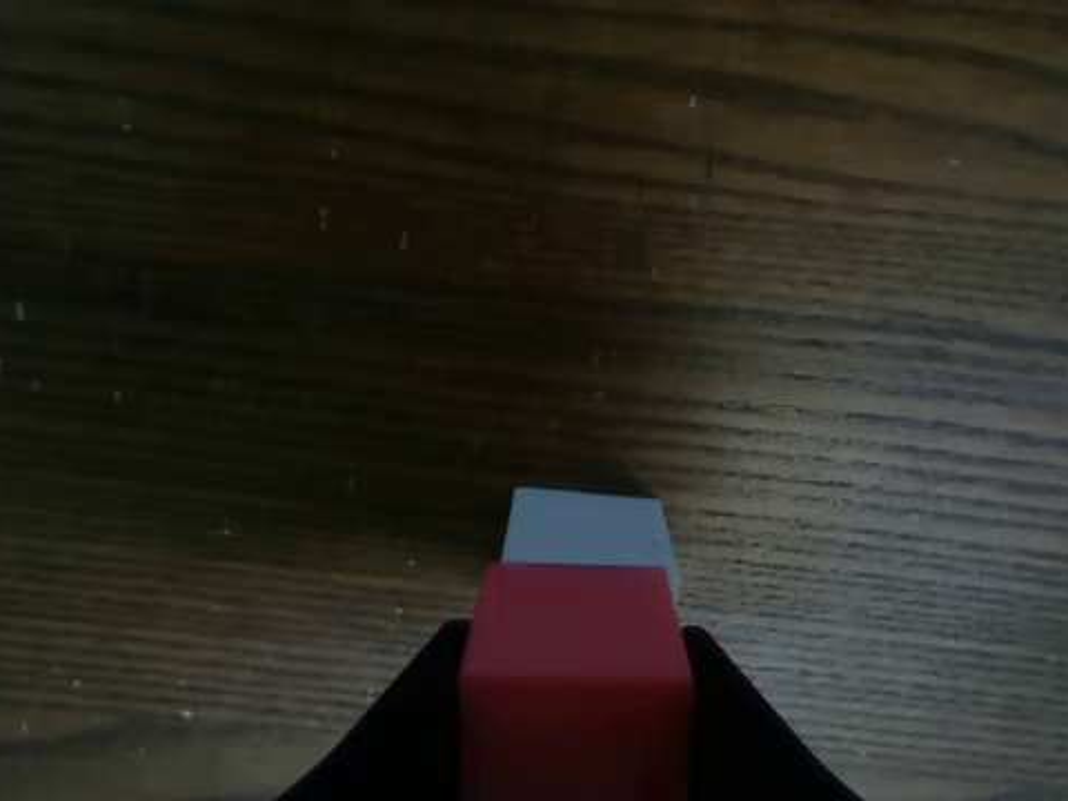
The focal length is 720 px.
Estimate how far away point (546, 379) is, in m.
0.121
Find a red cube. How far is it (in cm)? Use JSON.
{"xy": [570, 695], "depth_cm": 7.8}
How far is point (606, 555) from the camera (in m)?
0.106
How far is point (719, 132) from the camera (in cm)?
11.1
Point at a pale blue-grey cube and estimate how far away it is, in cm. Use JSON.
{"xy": [590, 530], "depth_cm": 11.3}
